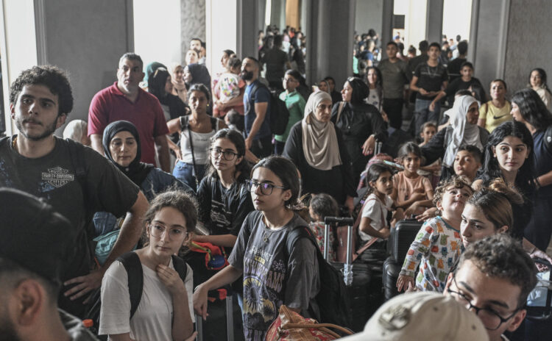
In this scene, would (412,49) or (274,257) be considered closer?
(274,257)

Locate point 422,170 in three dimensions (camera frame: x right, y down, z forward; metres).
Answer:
(1.51, 0.00, 6.30)

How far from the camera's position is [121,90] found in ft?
17.1

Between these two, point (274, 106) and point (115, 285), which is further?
point (274, 106)

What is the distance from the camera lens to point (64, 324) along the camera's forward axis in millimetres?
1273

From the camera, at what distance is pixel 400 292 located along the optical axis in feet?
12.0

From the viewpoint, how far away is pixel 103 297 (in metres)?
2.53

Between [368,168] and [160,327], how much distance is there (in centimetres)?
378

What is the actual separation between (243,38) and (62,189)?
816 cm

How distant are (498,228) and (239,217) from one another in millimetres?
1554

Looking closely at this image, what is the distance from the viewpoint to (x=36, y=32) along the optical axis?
19.8ft

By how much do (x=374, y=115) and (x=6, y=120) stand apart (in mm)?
4088

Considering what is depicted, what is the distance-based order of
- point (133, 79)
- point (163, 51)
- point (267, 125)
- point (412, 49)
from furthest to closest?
point (412, 49)
point (163, 51)
point (267, 125)
point (133, 79)

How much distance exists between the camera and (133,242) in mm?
2828

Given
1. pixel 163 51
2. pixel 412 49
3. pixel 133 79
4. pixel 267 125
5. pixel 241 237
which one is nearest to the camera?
pixel 241 237

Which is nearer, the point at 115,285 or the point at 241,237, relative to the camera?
the point at 115,285

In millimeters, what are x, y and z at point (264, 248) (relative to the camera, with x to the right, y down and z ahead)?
(-55, 376, 2955)

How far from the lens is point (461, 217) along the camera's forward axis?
3396 mm

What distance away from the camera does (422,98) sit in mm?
11188

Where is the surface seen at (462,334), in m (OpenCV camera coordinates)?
(0.30, 0.26, 0.97)

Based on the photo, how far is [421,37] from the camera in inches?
931

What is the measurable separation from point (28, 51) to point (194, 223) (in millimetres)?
4047

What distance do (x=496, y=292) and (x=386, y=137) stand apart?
19.6 feet
